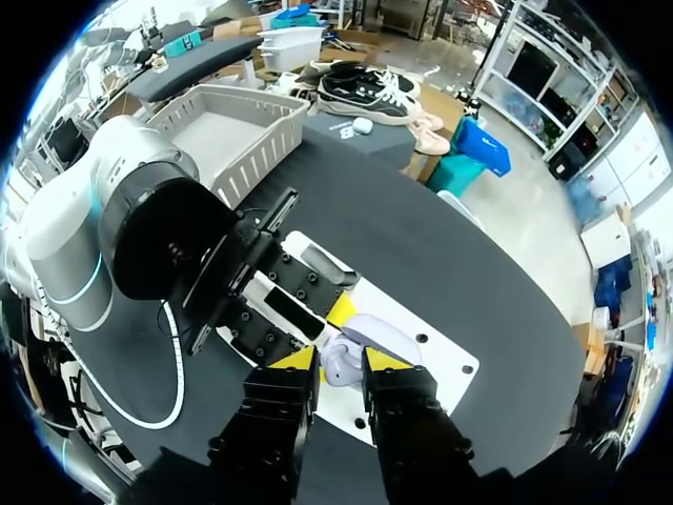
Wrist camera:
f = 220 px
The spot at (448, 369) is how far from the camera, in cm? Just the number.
22.4
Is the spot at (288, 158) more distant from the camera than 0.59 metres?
no
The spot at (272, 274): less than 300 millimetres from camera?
yes
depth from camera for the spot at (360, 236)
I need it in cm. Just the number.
28.1
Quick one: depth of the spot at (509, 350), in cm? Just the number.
24.0
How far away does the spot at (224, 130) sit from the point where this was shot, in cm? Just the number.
34.3
